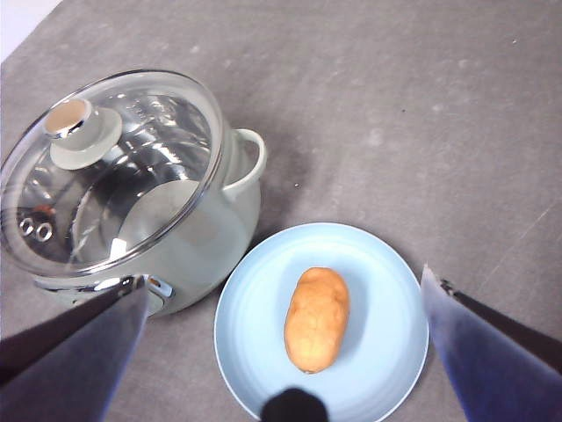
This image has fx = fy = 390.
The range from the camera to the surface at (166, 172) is 50.6 cm.
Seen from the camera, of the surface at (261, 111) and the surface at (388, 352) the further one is the surface at (261, 111).
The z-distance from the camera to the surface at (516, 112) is 46.6 cm.
